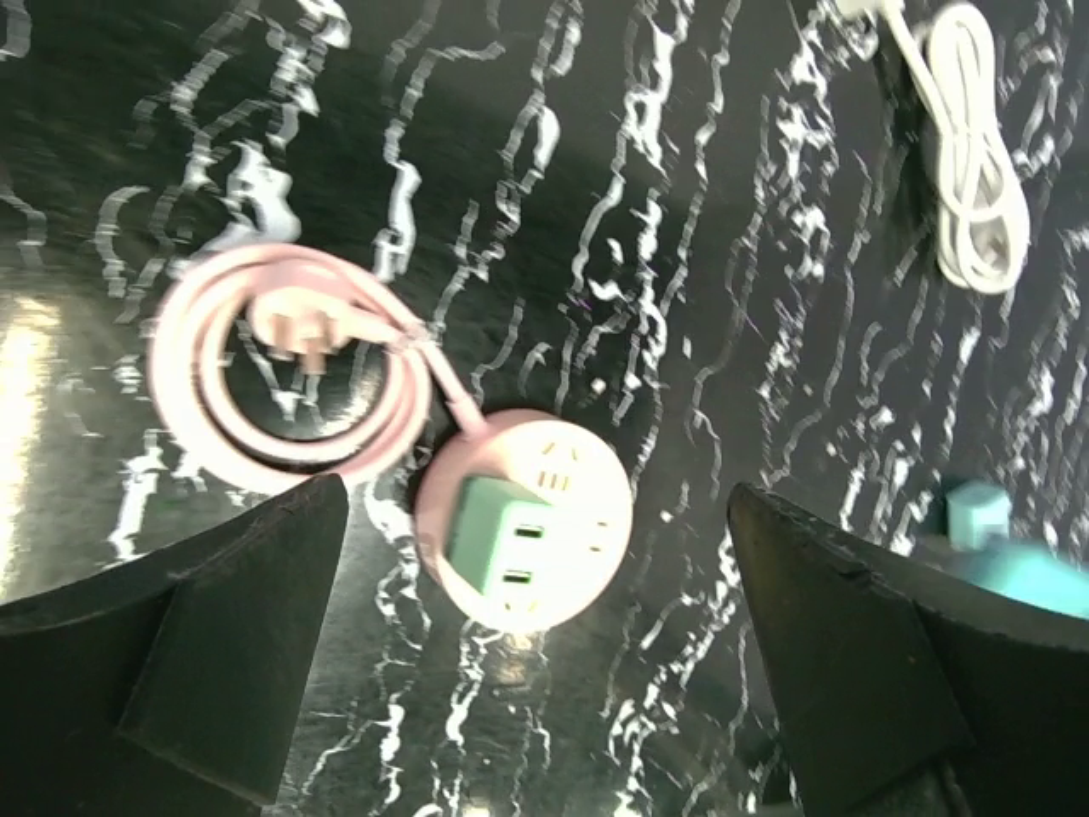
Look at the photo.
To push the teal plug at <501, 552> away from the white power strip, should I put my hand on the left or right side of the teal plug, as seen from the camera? Right.
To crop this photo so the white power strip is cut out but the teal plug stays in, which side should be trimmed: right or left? Right.
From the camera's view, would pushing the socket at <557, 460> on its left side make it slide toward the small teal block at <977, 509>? Yes.
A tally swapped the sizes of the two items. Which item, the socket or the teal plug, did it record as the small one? The socket.
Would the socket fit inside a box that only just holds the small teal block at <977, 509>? No.
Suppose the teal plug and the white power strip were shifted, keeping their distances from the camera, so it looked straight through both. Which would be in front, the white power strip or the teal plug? The teal plug.
